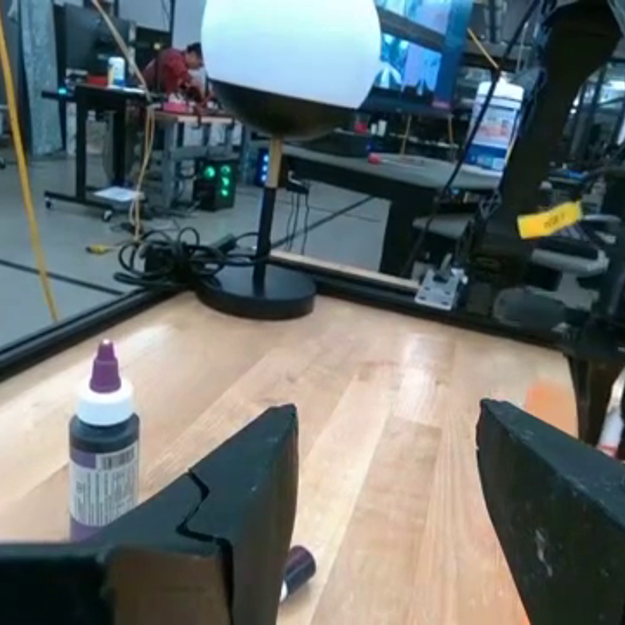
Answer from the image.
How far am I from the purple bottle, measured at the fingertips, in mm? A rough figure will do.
The purple bottle is 210 mm away.

